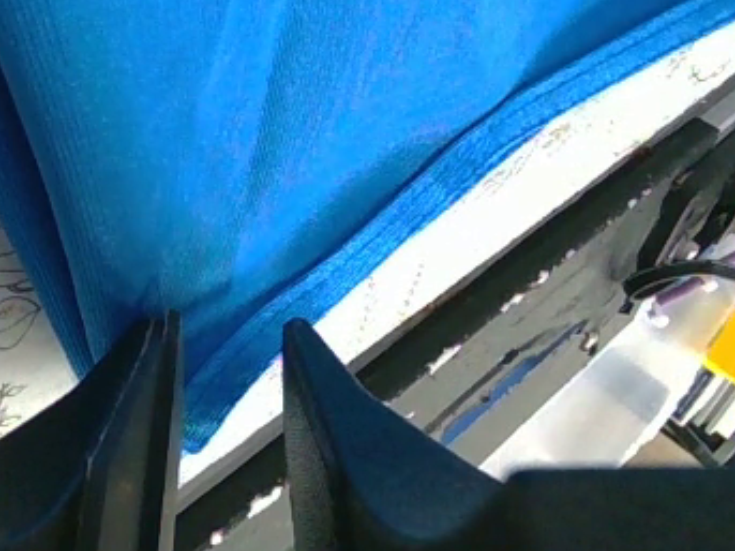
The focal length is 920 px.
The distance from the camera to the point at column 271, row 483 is 24.0 cm.
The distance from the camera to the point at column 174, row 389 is 14.0 cm.
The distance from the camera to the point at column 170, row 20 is 10.9 cm.
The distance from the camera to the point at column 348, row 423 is 9.8 cm.
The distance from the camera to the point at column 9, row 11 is 8.7 cm.
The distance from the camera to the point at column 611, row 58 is 21.0 cm.
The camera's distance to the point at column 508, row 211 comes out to 25.0 cm.
